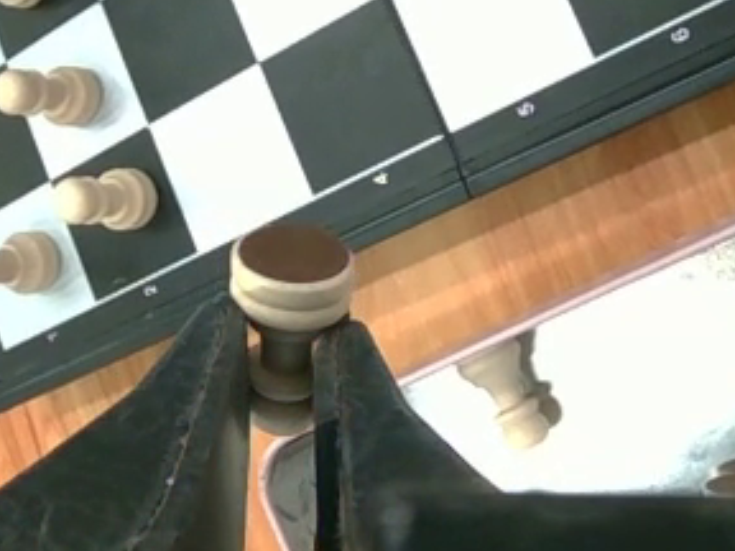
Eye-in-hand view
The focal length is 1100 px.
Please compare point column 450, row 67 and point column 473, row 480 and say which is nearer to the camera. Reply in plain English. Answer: Point column 473, row 480 is closest.
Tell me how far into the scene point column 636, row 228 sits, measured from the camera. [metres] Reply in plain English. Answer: It's 0.251 meters away.
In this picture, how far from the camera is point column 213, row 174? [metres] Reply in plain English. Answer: 0.271 meters.
